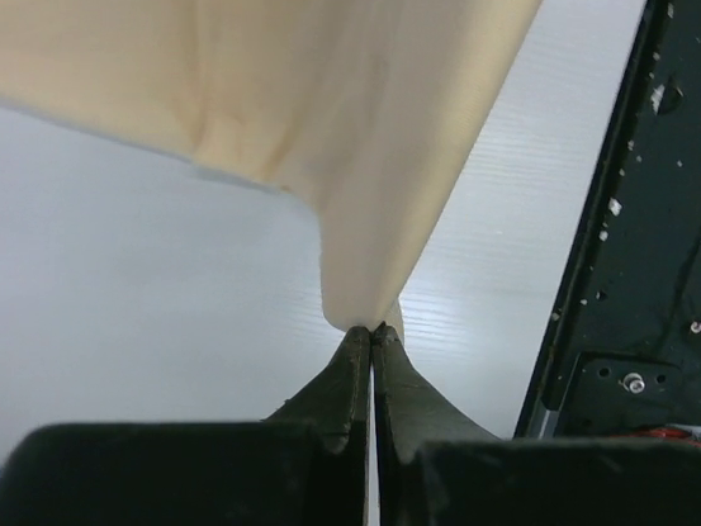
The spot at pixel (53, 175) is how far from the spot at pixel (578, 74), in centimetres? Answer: They're about 30.2 centimetres apart.
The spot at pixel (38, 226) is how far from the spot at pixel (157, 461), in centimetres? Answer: They're about 31.6 centimetres apart.
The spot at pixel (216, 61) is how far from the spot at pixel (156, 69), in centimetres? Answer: They're about 3.2 centimetres apart.
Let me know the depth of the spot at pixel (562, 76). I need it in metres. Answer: That's 0.273 metres.
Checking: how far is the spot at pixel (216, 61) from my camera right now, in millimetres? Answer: Approximately 270 millimetres.
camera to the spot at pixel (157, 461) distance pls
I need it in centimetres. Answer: Approximately 3.3 centimetres.
